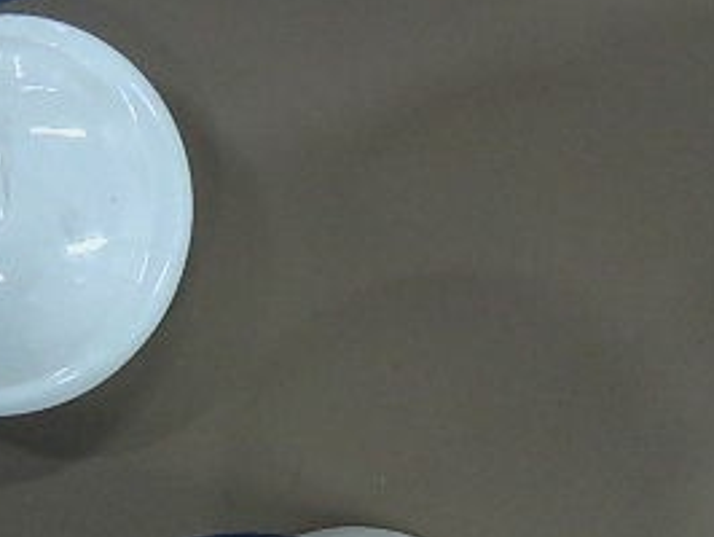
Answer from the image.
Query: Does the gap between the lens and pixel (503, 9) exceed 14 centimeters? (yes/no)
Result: Yes.
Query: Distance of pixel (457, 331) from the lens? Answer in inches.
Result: Roughly 12.6 inches from the viewpoint.
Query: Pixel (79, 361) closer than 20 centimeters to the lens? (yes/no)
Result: No.
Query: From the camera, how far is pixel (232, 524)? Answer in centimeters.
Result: 32.7 centimeters or so.
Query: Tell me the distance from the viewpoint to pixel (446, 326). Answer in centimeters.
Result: Approximately 32.1 centimeters.
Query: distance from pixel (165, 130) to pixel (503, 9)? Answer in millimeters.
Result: My estimate is 94 millimeters.
